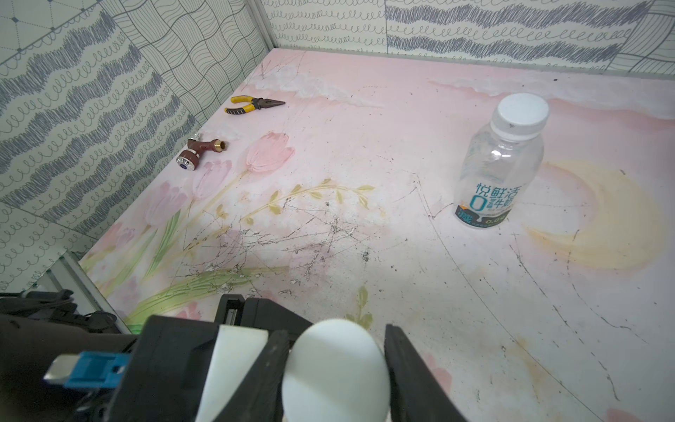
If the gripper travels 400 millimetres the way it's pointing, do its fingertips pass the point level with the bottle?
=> yes
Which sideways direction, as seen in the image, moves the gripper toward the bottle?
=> right
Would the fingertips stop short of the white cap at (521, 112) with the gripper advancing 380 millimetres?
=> no
